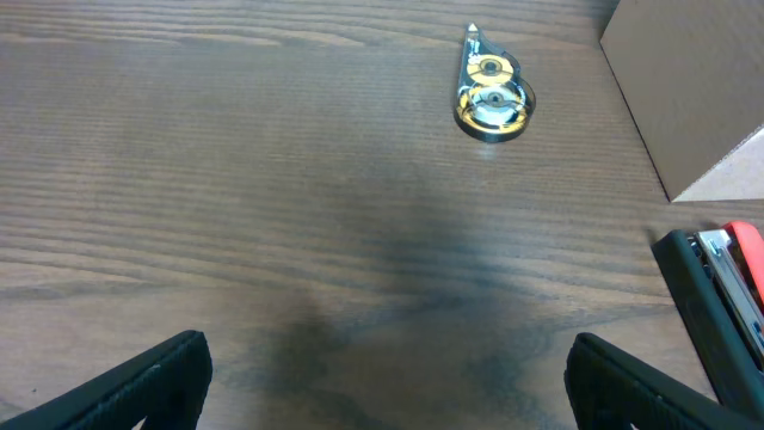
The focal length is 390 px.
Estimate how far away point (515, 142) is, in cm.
22.9
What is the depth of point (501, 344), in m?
0.174
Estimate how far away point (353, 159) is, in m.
0.226
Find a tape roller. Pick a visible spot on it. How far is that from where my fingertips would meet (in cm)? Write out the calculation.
Where the fingertips would meet: at (381, 352), depth ≈ 9.5 cm
Tape roller: at (494, 103), depth ≈ 22.8 cm
Forward = object depth − fingertip depth = 22.8 − 9.5 = 13.3 cm
Right of the fingertips ≈ 6.5 cm
Down from the fingertips ≈ -10.0 cm
Total distance = √(forward² + right² + down²) = √(13.3² + 6.5² + (-10.0)²) = 17.9 cm
